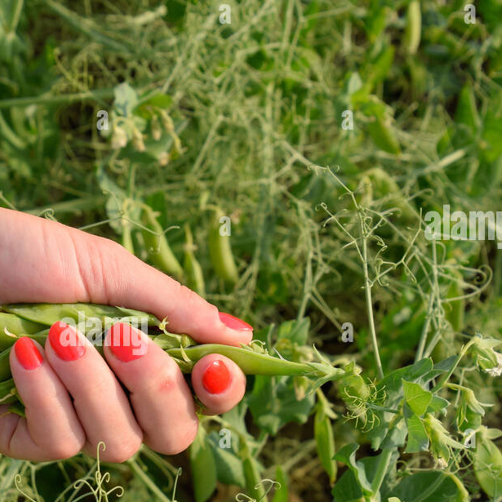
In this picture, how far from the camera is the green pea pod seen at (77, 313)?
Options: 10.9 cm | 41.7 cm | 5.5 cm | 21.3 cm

41.7 cm

